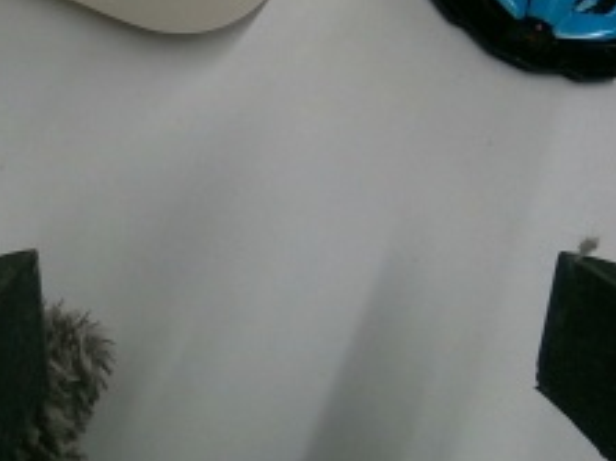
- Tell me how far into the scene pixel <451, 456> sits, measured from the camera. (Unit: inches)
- about 5.5 in
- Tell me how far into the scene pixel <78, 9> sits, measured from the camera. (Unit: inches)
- about 6.7 in
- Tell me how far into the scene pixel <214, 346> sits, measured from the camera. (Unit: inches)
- about 5.4 in
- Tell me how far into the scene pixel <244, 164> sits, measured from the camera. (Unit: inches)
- about 6.3 in
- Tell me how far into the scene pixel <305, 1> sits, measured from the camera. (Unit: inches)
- about 7.5 in
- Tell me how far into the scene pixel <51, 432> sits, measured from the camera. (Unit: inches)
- about 4.5 in
